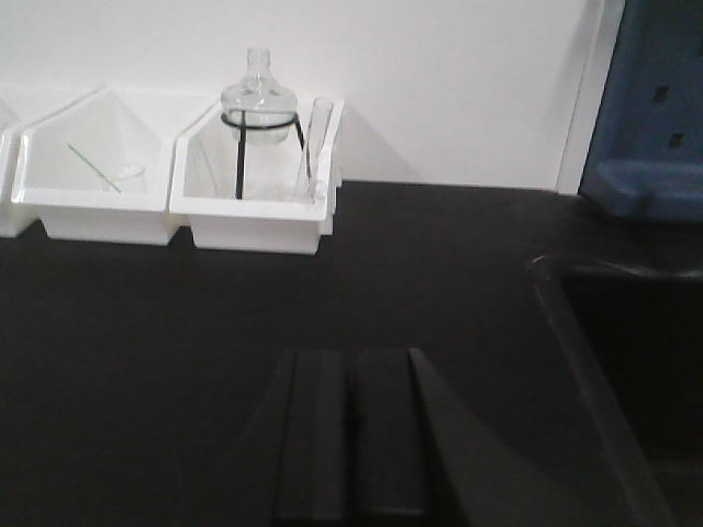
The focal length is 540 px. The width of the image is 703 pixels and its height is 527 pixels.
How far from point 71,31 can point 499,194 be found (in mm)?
587

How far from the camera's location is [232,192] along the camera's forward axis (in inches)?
26.30

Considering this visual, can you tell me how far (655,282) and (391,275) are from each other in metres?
0.280

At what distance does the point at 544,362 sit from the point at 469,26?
0.424 meters

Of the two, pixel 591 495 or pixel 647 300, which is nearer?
pixel 591 495

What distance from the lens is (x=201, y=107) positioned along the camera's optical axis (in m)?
0.707

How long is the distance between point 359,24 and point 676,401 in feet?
1.925

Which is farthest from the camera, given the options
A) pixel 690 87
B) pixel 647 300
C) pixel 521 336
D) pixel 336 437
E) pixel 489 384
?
pixel 690 87

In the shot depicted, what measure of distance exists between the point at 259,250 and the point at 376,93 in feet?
0.903

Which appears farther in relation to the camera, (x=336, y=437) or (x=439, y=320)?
(x=439, y=320)

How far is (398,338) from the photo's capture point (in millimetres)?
465

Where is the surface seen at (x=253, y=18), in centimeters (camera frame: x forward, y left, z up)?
(66.9, 11.9, 28.0)

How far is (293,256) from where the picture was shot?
0.574 meters

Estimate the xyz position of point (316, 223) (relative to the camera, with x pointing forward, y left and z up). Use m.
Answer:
(0.554, 0.034, 0.023)

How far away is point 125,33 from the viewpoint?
682mm

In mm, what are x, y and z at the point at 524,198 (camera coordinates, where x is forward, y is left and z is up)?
(731, -234, 64)

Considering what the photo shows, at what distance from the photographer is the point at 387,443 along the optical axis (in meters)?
0.088

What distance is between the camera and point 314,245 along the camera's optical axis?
1.882 ft

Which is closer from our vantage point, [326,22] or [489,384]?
[489,384]

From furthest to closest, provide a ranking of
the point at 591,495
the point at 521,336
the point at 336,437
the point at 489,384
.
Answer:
the point at 521,336, the point at 489,384, the point at 591,495, the point at 336,437

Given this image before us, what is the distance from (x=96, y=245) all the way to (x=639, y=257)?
586 mm

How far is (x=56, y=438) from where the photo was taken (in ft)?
1.184

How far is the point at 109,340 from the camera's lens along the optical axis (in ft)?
1.462
